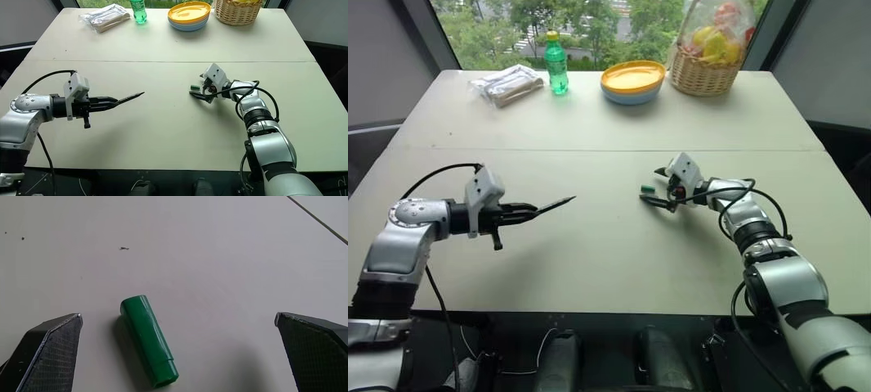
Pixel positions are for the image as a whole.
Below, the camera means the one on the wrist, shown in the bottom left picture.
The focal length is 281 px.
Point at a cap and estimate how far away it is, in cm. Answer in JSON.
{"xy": [150, 341], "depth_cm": 10.0}
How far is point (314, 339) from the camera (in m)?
0.078
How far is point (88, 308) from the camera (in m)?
0.121
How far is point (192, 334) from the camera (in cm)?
11.6
